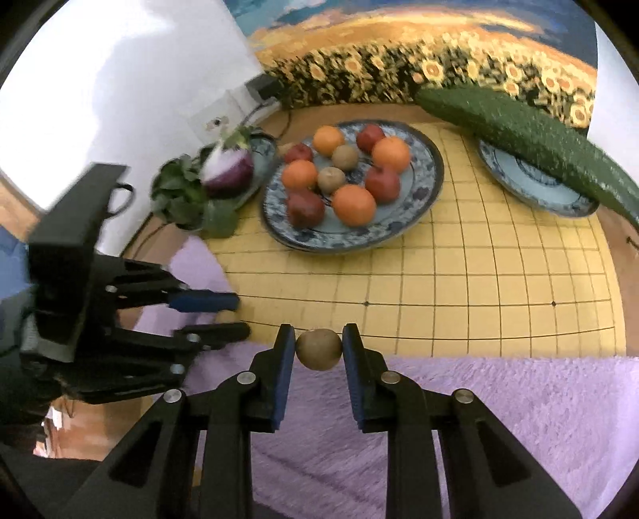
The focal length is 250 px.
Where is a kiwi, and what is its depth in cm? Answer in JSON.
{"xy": [318, 350], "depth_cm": 11.6}
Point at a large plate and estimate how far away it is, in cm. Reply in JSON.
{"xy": [433, 176], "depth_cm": 17.9}
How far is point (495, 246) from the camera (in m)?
0.148
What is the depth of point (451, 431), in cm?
5.7
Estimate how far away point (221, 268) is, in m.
0.240
